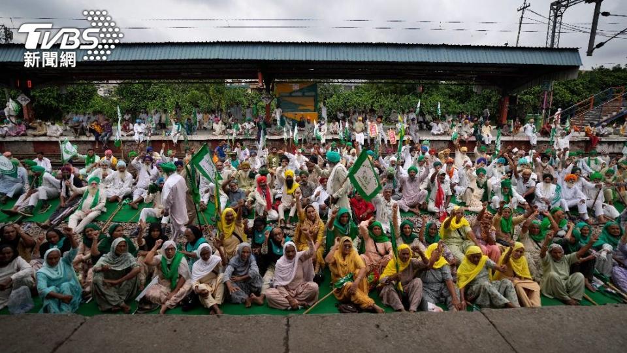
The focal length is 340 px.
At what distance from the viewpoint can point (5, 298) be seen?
149 inches

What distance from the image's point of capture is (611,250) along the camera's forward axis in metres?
4.72

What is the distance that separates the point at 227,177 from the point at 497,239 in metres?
5.38

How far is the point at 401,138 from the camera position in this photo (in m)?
9.62

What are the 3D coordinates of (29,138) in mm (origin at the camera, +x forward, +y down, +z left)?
(13484, -1475, 11145)

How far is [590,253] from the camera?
4.53 meters

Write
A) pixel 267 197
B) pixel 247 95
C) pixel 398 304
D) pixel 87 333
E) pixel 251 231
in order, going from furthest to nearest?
pixel 247 95, pixel 267 197, pixel 251 231, pixel 398 304, pixel 87 333

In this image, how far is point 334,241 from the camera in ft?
16.6

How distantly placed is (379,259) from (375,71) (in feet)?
39.0

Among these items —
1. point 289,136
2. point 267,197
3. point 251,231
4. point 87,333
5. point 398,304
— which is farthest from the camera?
point 289,136

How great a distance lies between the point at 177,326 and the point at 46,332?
2.80 feet

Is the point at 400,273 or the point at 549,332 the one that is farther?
the point at 400,273

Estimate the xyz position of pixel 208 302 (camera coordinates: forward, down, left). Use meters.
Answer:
(3.91, 1.44, 1.19)

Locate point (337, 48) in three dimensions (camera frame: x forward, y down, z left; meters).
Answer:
(12.91, -4.83, -0.90)

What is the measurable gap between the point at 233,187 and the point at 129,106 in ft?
58.9

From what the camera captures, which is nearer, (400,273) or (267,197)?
(400,273)

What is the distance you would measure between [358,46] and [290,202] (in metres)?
8.29

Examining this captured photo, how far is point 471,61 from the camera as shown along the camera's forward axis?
12.9 m

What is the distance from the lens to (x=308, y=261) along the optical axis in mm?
4230

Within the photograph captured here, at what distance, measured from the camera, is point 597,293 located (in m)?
4.44

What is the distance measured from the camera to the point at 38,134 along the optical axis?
13812 millimetres

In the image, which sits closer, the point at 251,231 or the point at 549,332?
the point at 549,332

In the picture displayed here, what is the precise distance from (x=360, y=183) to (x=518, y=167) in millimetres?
6201
